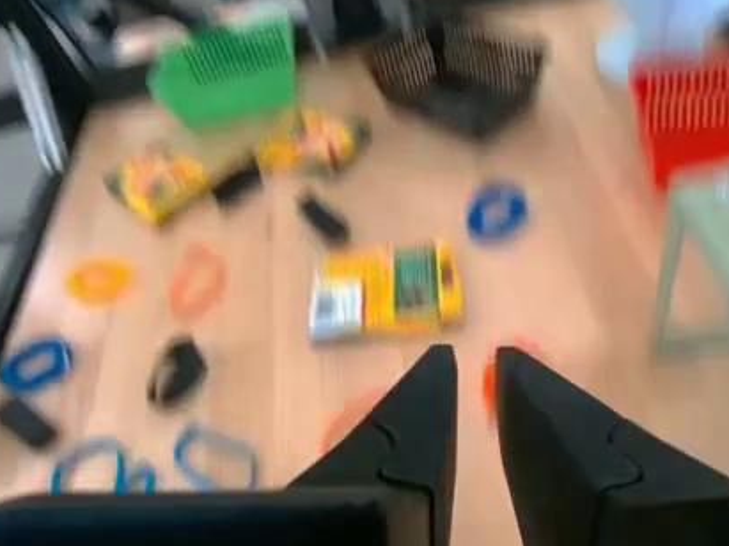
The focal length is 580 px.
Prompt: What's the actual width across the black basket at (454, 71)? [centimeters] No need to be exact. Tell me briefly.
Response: The estimated width of the black basket at (454, 71) is 17 cm.

